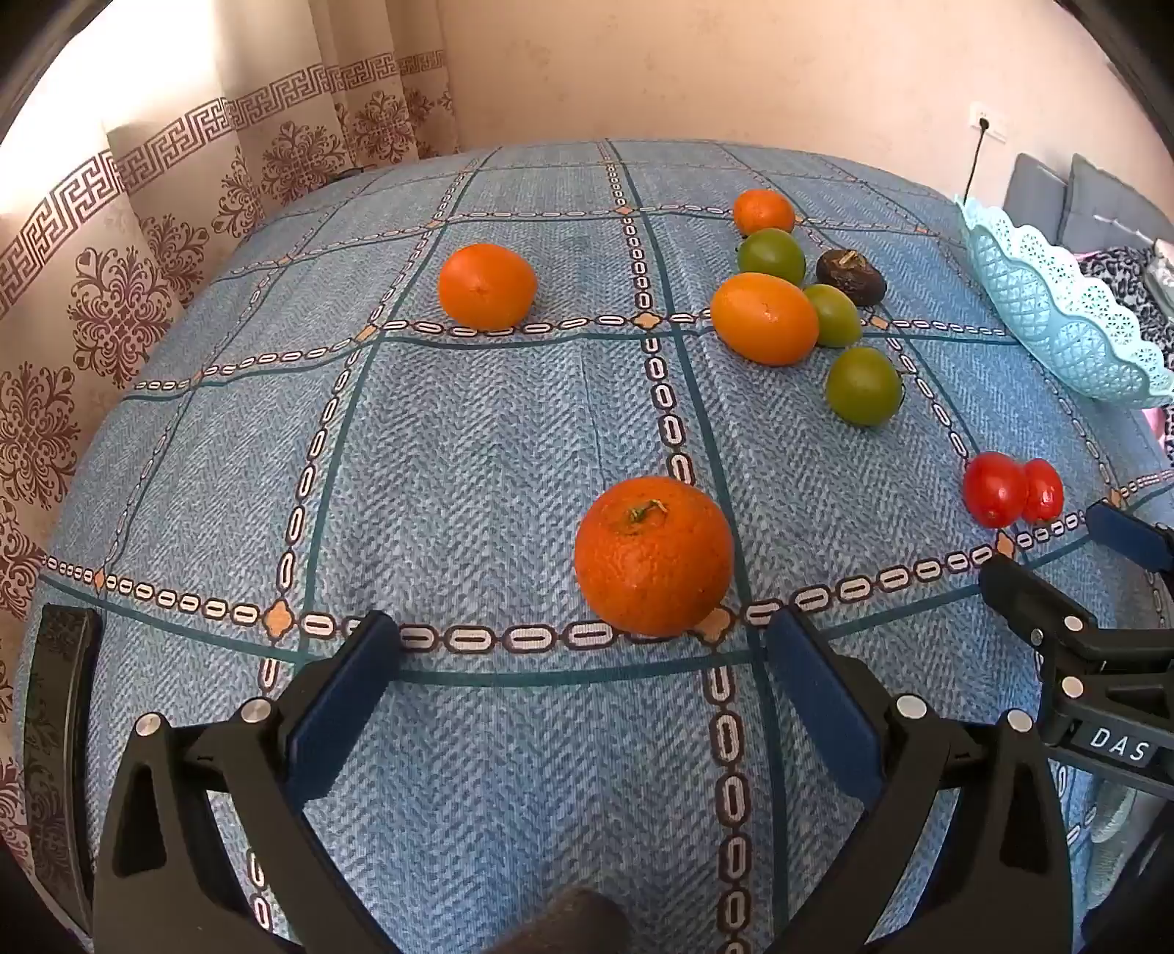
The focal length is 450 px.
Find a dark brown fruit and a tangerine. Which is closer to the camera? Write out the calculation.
Dark brown fruit: pixel (845, 269), depth ~ 18.3 cm
Tangerine: pixel (654, 544), depth ~ 9.2 cm
Comparison: 9.2 < 18.3
Closer: tangerine
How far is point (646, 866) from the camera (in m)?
0.08
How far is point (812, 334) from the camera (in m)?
0.15
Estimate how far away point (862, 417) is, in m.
0.14
